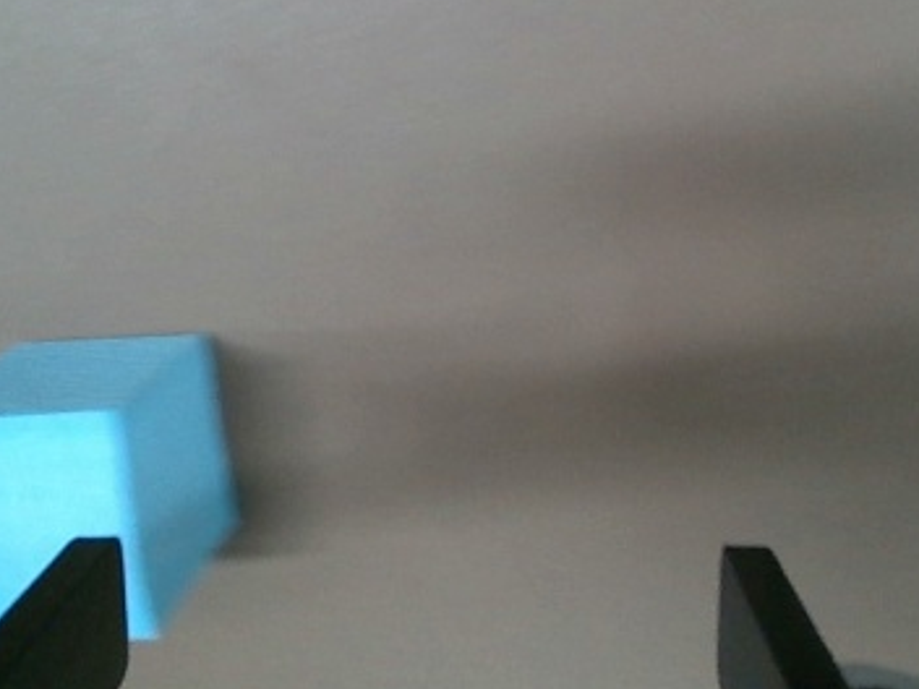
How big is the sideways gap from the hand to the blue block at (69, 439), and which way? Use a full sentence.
The sideways correction needed to align the end effector with the blue block at (69, 439) is 3.5 inches to the left.
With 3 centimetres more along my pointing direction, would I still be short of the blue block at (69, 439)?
yes
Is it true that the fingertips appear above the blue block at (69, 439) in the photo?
No.
